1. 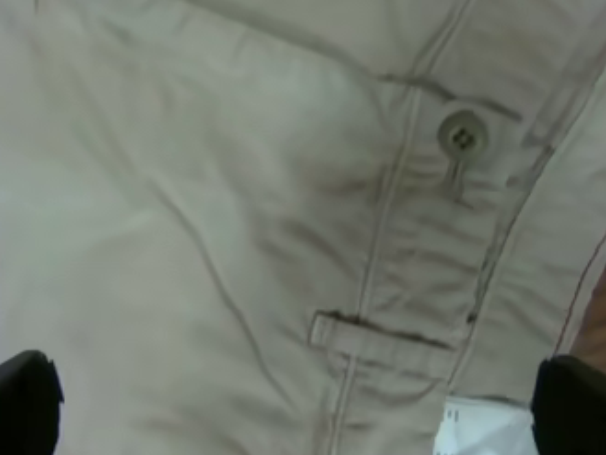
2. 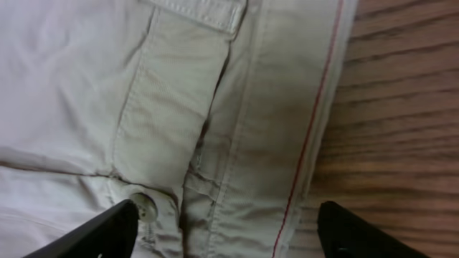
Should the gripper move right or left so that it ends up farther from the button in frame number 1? left
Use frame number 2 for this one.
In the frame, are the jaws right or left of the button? right
